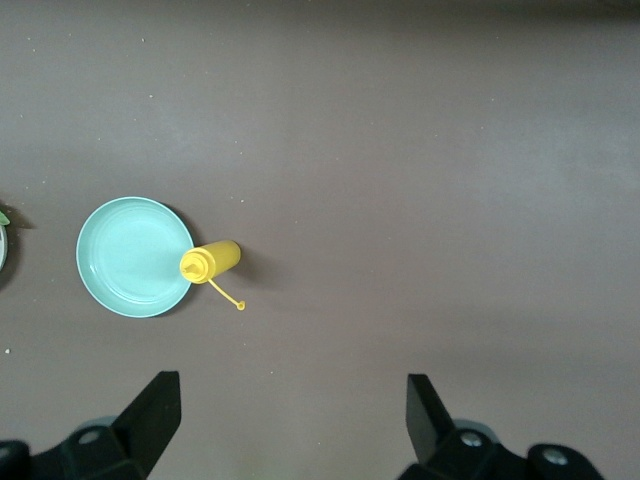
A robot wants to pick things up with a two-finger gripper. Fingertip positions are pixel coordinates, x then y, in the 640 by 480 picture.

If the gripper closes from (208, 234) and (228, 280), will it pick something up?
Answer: No

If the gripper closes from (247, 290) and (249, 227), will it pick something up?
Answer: No

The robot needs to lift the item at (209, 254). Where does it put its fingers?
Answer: [[194, 240], [214, 285]]

